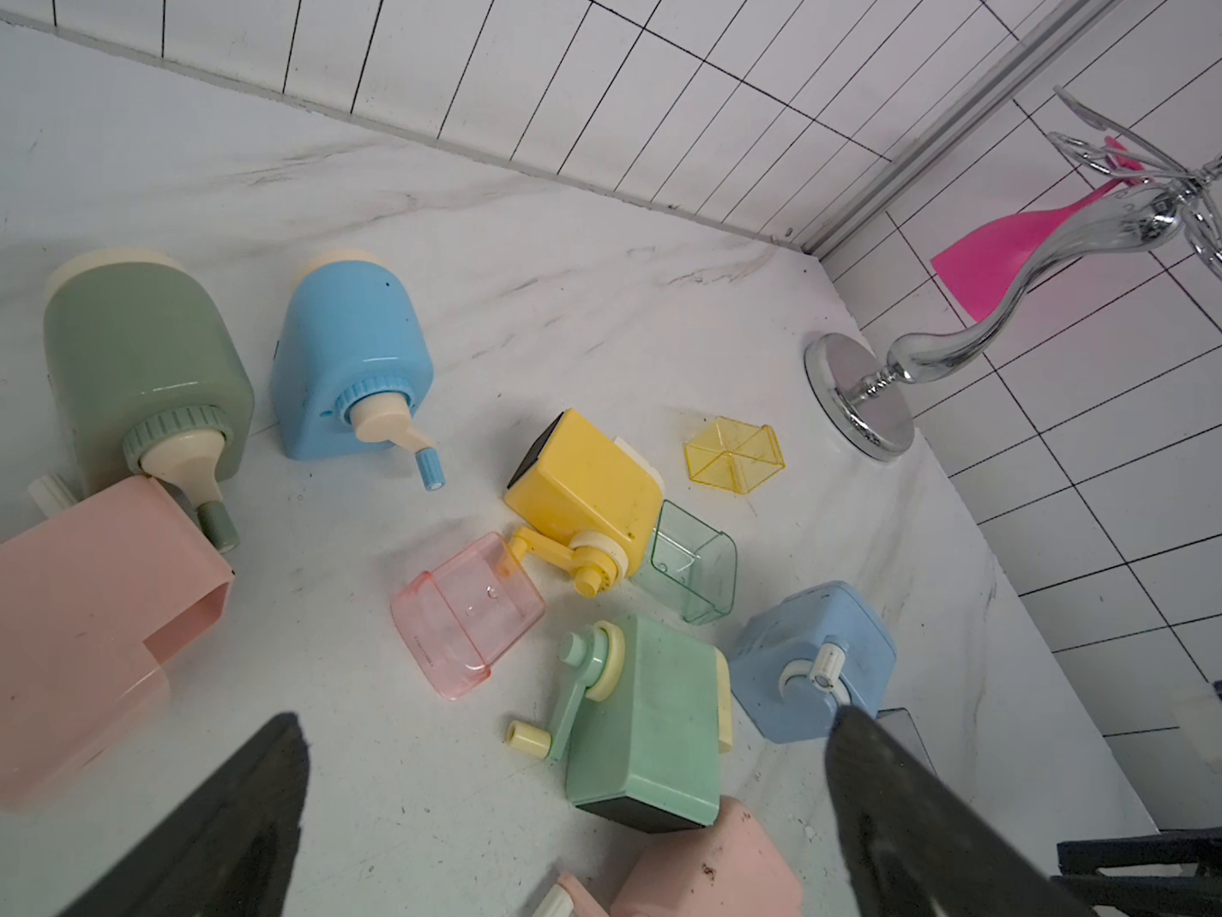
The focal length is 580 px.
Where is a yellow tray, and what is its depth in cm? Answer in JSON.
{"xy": [734, 455], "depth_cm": 42.4}
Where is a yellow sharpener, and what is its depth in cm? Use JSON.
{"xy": [581, 477], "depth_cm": 32.4}
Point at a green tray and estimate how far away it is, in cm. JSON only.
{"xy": [689, 560], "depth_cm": 38.7}
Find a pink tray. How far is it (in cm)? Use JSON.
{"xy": [466, 614], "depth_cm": 26.8}
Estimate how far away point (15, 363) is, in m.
0.247
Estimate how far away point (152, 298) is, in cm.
20.8
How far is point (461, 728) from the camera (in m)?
0.270
